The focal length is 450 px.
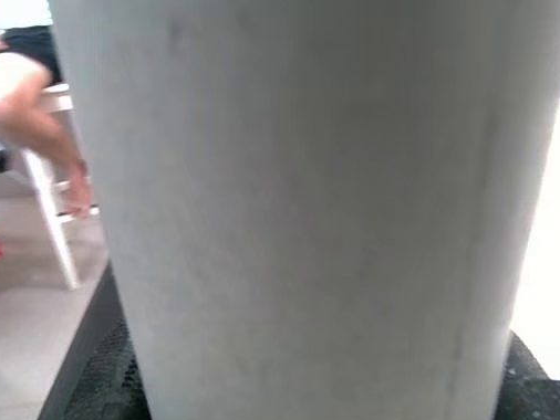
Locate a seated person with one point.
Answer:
[22,80]

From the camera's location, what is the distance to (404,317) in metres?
0.05

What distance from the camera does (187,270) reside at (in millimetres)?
55

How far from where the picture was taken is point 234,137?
47 millimetres

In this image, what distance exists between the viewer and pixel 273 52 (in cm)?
4.3

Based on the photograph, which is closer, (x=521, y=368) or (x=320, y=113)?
(x=320, y=113)

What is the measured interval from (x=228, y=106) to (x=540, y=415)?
5.7 centimetres

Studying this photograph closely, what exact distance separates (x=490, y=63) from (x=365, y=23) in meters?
0.01

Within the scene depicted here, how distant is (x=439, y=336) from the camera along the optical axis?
0.06 meters

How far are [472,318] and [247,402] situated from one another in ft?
0.10

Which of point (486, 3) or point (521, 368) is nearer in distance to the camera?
point (486, 3)

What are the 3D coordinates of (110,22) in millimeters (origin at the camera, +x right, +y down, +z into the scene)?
(-18, -20, 46)

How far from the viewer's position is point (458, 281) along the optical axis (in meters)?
0.05

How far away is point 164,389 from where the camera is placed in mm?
59

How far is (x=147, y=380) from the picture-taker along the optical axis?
6.0cm

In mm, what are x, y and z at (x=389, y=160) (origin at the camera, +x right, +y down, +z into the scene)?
(11, -5, 47)

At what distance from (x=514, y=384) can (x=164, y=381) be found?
0.05 m
